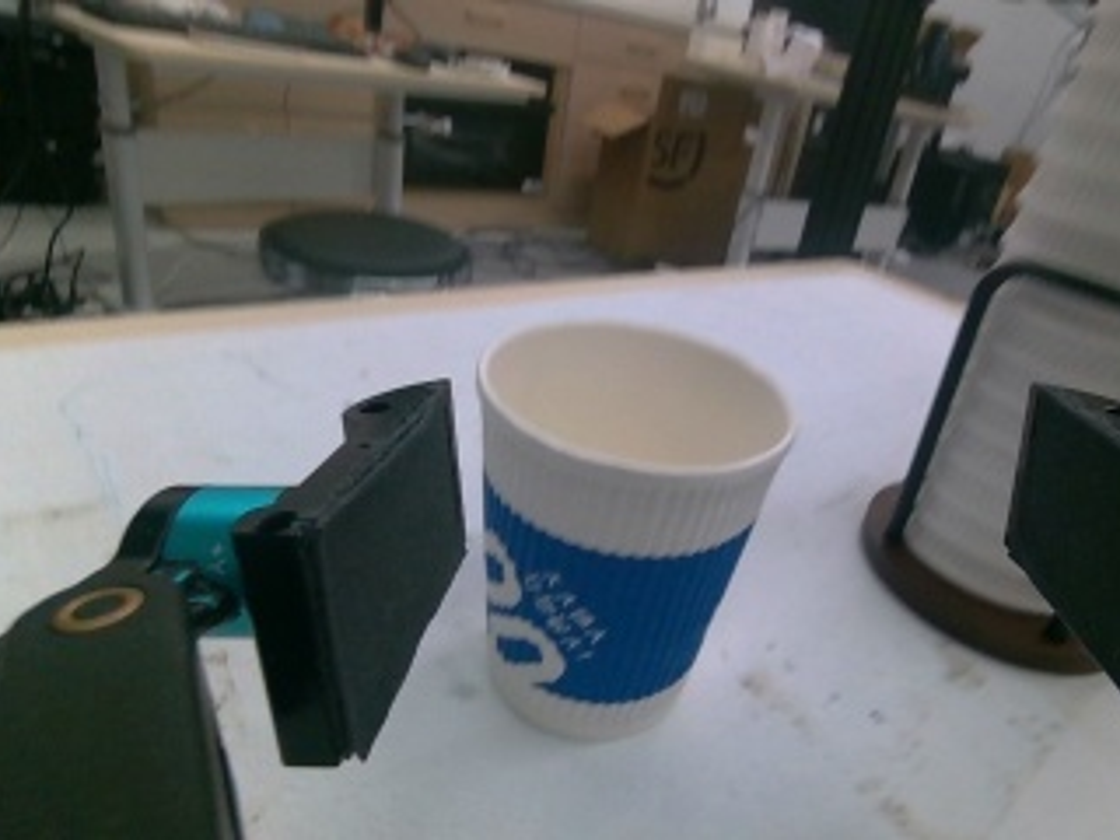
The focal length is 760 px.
Does the cup near (635, 421) fit in 10 cm of space side to side?
a: Yes
b: No
Answer:
a
Along its longest axis, how long is the cup near (635, 421)?
a: 15.5 cm
b: 22.3 cm
c: 10.8 cm
d: 7.5 cm
Answer:
c
